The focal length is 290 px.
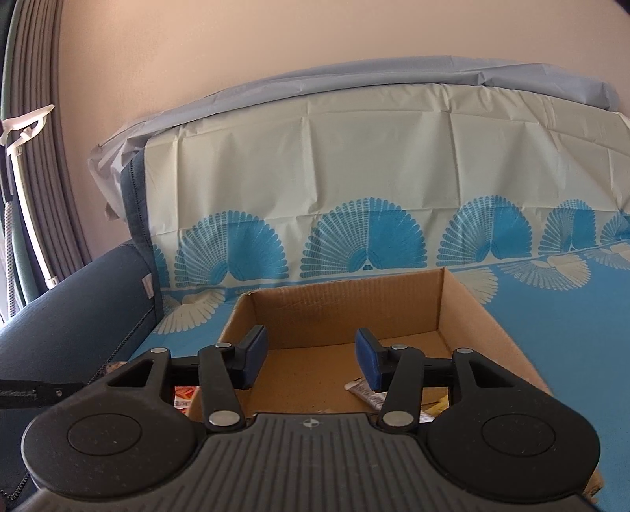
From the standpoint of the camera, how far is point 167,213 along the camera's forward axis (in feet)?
1.99

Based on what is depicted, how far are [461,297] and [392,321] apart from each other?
0.11m

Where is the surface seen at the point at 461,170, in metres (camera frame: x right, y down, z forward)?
(0.329, -0.206, 0.564)

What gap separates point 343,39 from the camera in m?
0.62

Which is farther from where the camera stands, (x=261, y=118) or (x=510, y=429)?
(x=261, y=118)

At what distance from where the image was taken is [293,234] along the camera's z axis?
604 millimetres

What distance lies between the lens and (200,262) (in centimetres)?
60.8

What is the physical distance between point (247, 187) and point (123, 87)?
616 millimetres

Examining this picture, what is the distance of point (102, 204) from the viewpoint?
2.660 ft

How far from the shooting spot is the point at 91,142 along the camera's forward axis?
0.73m

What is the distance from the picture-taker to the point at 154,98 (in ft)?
2.25

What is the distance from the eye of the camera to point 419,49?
2.011 ft

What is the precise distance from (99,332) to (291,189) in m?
0.47

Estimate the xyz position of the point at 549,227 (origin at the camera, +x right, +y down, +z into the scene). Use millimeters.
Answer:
(602, -93, 564)

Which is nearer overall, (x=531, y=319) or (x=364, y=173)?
(x=531, y=319)

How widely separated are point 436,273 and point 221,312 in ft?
1.38

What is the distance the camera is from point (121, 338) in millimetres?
469

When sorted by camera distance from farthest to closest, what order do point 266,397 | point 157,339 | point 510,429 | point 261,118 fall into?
1. point 261,118
2. point 157,339
3. point 266,397
4. point 510,429

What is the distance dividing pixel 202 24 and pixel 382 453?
0.98m

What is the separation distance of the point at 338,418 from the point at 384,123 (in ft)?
2.03

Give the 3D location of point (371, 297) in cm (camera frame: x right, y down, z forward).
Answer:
(7.9, 4.4, 38.1)

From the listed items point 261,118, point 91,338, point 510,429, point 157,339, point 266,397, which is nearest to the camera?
point 510,429

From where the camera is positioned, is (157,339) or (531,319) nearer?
(531,319)
